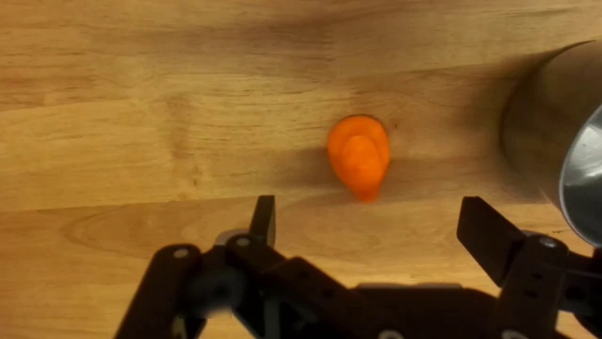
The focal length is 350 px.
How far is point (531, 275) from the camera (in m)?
0.091
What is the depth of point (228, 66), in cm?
20.8
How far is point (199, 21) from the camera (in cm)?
19.9
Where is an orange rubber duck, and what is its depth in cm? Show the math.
Position in the image: (358, 141)
Edges: (330, 164), (389, 153)
Span in pixels = √((389 − 330)² + (164 − 153)²) = 60 px
Actual span ≈ 3.5 cm
Distance from the camera = focal length × actual span / span in pixels = 350 × 3.5 / 60 = 20.4 cm
